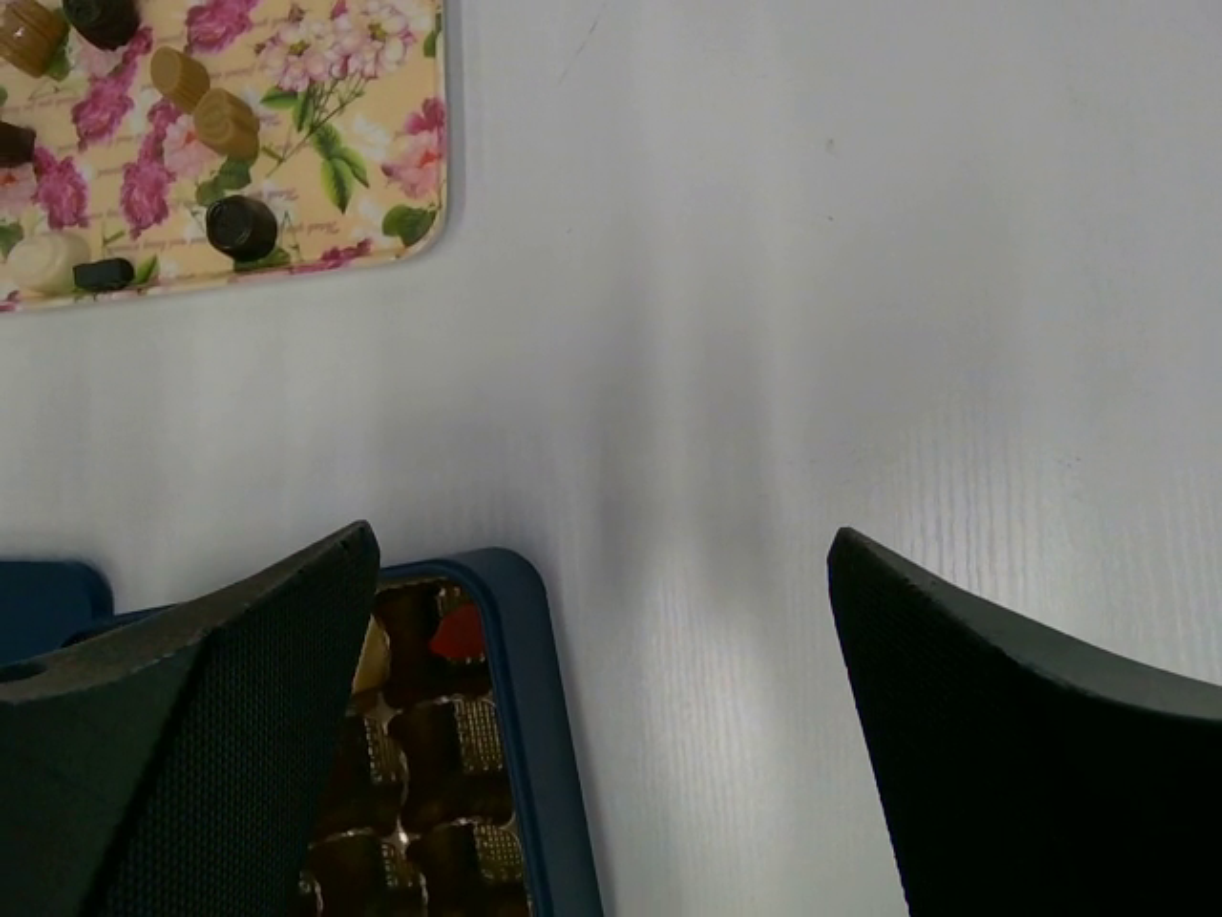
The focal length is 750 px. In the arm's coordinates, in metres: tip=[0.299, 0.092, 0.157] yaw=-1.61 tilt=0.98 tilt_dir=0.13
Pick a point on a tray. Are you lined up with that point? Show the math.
Tray: at (340, 77)
Going straight down, the gripper lands at: (695, 536)
Offset right in the picture ≈ -0.154 m
Offset up in the picture ≈ 0.198 m
Picture right, in the arm's axes = (cos(yaw), sin(yaw)) = (cos(-1.61), sin(-1.61)) = (-0.039, -0.999)
Picture up, in the arm's axes = (-sin(yaw), cos(yaw)) = (0.999, -0.039)
Move = offset right × picture right + offset up × picture up = -0.154 × (-0.039, -0.999) + 0.198 × (0.999, -0.039) = (0.204, 0.146) m
Target = tip + move = (0.299, 0.092) + (0.204, 0.146) = (0.503, 0.238) m
Distance to move = √(0.204² + 0.146²) = 0.251 m
Lined up (within 0.02 m)? 0.251 ≥ 0.02, so no
